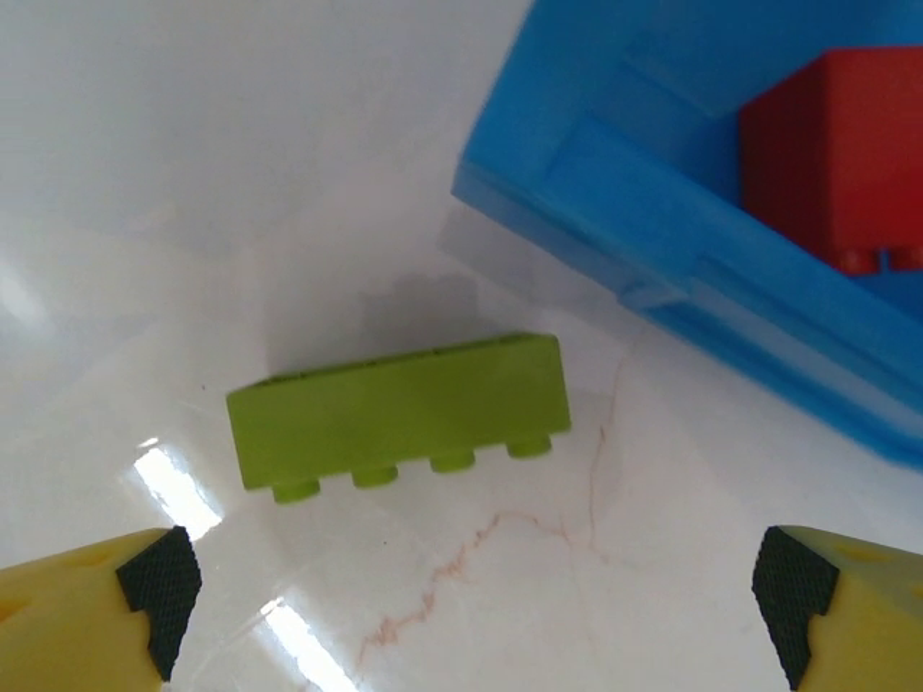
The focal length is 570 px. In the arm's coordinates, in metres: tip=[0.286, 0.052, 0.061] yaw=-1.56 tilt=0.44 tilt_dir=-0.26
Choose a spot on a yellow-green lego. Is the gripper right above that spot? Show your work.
Yellow-green lego: pixel (397, 414)
Spot straight below the gripper: (448, 483)
Gap right in the picture ≈ -0.012 m
Gap up in the picture ≈ 0.021 m
Picture right, in the arm's axes = (cos(yaw), sin(yaw)) = (cos(-1.56), sin(-1.56)) = (0.011, -1.000)
Picture up, in the arm's axes = (-sin(yaw), cos(yaw)) = (1.000, 0.011)
Move = gap right × picture right + gap up × picture up = -0.012 × (0.011, -1.000) + 0.021 × (1.000, 0.011) = (0.021, 0.012) m
Goal = tip + move = (0.286, 0.052) + (0.021, 0.012) = (0.307, 0.064) m
Distance to move = √(0.021² + 0.012²) = 0.024 m
Lined up (within 0.02 m)? 0.024 ≥ 0.02, so no
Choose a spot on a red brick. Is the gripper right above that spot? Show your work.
Red brick: pixel (842, 152)
Spot straight below the gripper: (448, 483)
Gap right in the picture ≈ 0.074 m
Gap up in the picture ≈ 0.070 m
Picture right, in the arm's axes = (cos(yaw), sin(yaw)) = (cos(-1.56), sin(-1.56)) = (0.011, -1.000)
Picture up, in the arm's axes = (-sin(yaw), cos(yaw)) = (1.000, 0.011)
Move = gap right × picture right + gap up × picture up = 0.074 × (0.011, -1.000) + 0.070 × (1.000, 0.011) = (0.071, -0.073) m
Goal = tip + move = (0.286, 0.052) + (0.071, -0.073) = (0.357, -0.021) m
Distance to move = √(0.071² + (-0.073)²) = 0.102 m
Lined up (within 0.02 m)? 0.102 ≥ 0.02, so no
